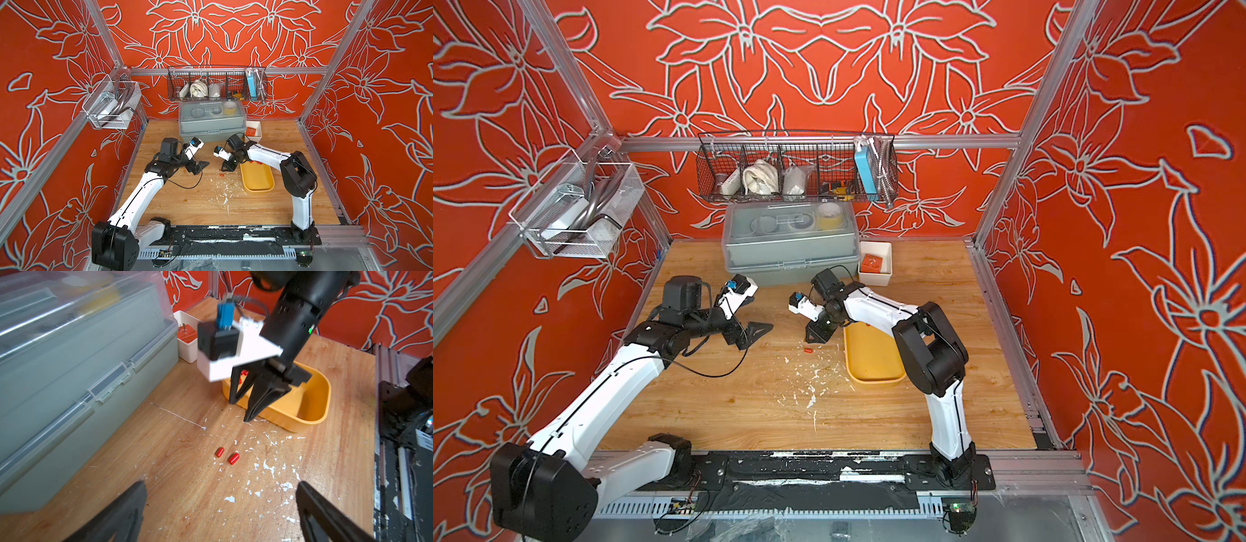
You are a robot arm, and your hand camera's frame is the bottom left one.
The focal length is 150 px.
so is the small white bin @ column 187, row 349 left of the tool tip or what Yep.
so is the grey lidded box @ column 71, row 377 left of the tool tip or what Yep.
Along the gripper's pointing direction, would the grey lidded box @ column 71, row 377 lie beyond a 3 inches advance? Yep.
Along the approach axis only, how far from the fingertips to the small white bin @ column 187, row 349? 365 millimeters in the pointing direction.
